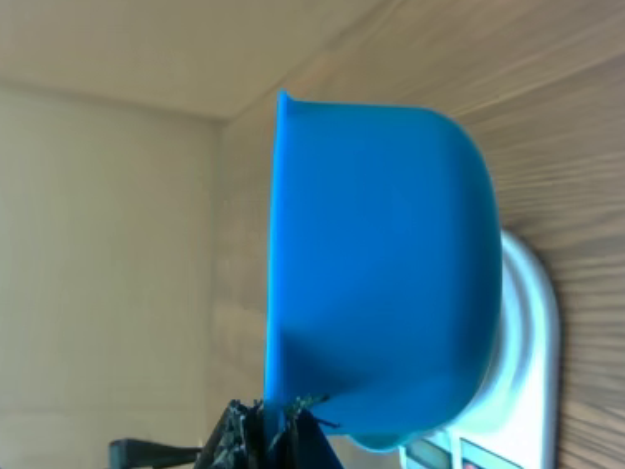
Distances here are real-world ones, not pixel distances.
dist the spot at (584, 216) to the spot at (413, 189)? ~11.4 in
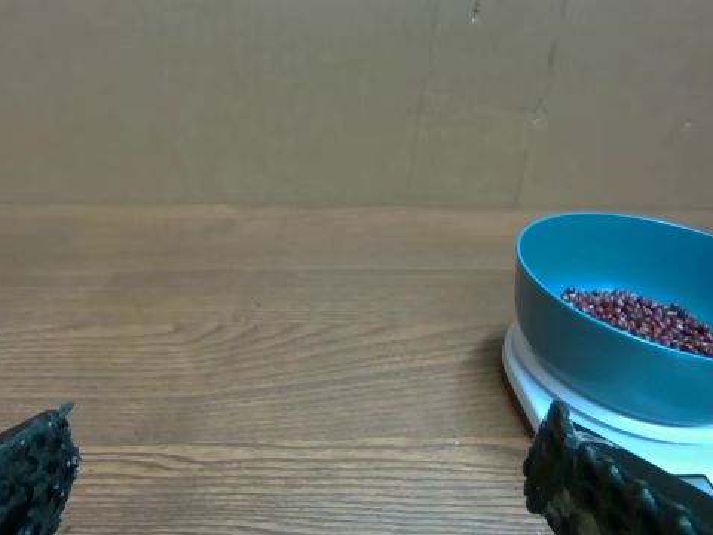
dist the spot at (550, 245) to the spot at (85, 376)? ~13.6 in
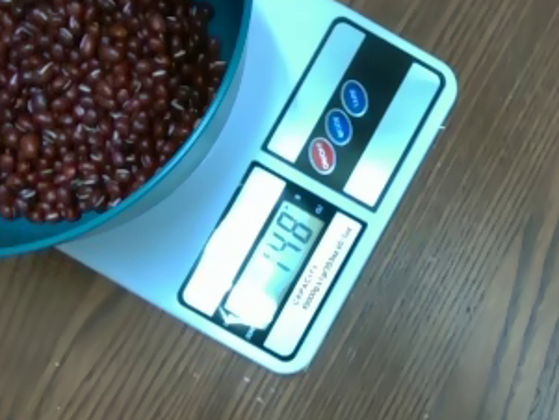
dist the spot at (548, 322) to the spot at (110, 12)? ~8.6 in
